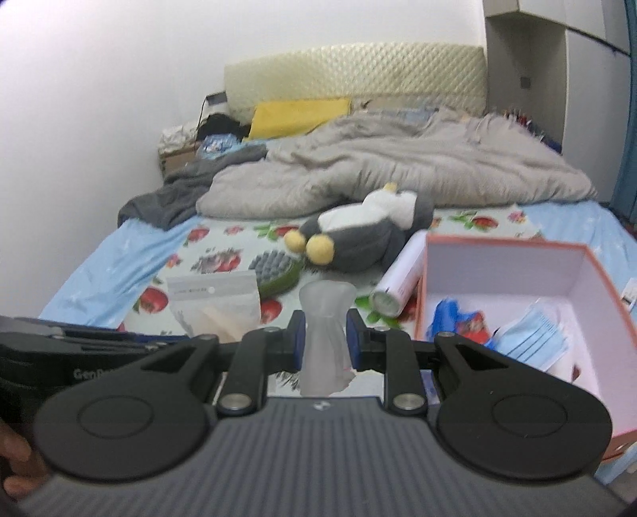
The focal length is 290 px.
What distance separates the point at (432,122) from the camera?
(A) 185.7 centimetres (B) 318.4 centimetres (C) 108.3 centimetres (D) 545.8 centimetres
(C) 108.3 centimetres
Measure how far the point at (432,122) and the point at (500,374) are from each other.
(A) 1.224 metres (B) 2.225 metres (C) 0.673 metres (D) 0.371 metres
(A) 1.224 metres
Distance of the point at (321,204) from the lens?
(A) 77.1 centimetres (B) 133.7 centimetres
(A) 77.1 centimetres
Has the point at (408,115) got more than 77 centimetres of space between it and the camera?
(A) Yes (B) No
(A) Yes
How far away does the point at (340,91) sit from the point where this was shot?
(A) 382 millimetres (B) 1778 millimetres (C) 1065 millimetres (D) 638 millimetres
(B) 1778 millimetres
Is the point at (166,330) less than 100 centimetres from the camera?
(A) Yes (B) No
(A) Yes
